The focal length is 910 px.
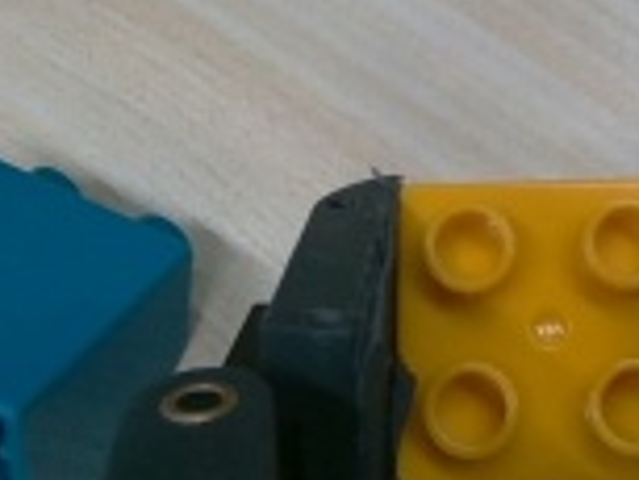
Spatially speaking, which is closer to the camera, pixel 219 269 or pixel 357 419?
pixel 357 419

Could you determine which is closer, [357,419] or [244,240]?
[357,419]

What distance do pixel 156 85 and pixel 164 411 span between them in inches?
2.66

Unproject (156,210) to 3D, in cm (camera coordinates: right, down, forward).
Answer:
(-2.1, -0.4, 12.4)

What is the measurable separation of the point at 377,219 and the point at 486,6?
0.159 ft

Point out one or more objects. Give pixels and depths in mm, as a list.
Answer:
- yellow four-stud brick (549,331): 84 mm

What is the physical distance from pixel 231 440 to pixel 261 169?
60mm

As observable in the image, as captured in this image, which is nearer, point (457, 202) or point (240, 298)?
point (457, 202)

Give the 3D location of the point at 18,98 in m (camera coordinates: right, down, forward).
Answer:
(-0.041, -0.020, 0.132)

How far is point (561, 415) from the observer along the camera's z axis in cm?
8.3

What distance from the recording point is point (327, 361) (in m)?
0.072

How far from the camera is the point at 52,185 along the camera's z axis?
9.7cm

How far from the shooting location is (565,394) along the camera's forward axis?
0.273 ft

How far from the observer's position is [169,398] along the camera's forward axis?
2.84 inches

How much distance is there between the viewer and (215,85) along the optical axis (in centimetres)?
12.6

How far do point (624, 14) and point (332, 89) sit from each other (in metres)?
0.041

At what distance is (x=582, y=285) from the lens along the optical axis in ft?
0.277

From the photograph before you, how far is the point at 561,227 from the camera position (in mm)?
86
